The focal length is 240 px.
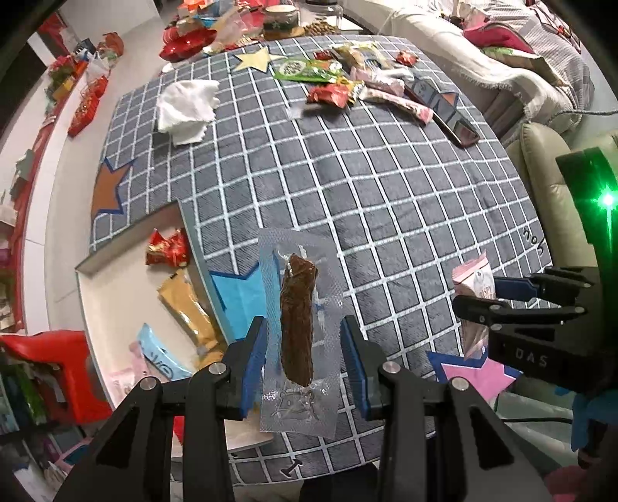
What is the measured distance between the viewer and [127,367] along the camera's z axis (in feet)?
0.772

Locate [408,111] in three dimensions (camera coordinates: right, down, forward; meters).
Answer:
(0.170, -0.248, 0.302)

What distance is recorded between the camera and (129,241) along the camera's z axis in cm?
25.9

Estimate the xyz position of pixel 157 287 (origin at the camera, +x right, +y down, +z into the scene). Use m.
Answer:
(-0.183, 0.031, 0.256)

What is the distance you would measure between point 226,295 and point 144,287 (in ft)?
0.389

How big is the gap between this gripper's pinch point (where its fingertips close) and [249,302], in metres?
0.140

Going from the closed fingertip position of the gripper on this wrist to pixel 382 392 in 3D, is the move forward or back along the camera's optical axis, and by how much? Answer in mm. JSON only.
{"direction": "back", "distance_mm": 62}

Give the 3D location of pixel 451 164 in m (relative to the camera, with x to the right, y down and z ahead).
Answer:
(0.230, -0.154, 0.294)

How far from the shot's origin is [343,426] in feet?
0.742

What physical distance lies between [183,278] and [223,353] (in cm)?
9.8

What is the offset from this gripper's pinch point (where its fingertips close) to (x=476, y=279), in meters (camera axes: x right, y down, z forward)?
(0.136, -0.022, 0.020)

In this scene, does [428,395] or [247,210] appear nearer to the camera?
[428,395]

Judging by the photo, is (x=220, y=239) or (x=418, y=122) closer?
(x=220, y=239)

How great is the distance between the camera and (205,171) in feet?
0.955

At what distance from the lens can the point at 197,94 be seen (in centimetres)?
26.8

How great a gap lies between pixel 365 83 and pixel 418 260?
1.047 ft

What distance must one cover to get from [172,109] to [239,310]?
32.0 centimetres

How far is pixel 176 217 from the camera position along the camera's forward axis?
0.264 metres

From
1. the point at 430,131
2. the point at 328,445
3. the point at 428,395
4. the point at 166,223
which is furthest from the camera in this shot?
the point at 430,131

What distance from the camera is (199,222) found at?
27.7 centimetres

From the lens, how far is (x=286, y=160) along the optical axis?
29.2 centimetres

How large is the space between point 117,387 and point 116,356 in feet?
0.146

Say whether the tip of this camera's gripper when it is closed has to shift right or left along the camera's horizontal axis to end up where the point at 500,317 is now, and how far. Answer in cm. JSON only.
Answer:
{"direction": "right", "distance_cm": 12.2}

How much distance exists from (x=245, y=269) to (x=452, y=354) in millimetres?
276

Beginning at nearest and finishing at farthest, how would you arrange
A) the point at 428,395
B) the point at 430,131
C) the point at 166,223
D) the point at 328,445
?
1. the point at 428,395
2. the point at 328,445
3. the point at 166,223
4. the point at 430,131

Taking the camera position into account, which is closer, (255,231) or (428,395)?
(428,395)

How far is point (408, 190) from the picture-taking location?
0.284 m
